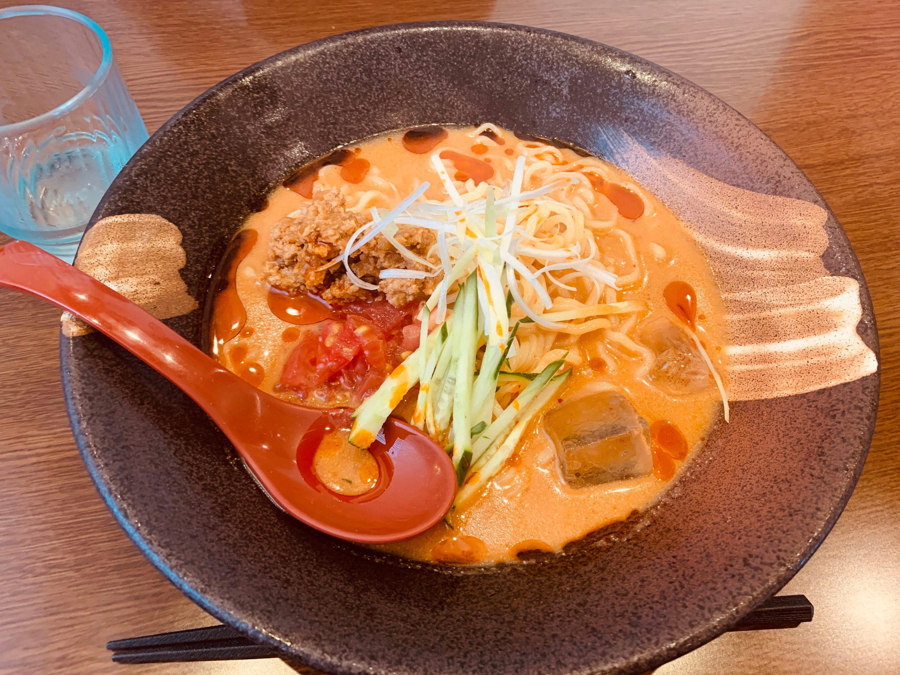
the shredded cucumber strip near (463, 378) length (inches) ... 2.7
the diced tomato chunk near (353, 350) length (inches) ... 2.2
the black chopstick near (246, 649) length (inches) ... 8.3
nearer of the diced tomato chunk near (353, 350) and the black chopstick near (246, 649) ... black chopstick
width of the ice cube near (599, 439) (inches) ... 1.3
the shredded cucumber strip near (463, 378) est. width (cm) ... 0.5
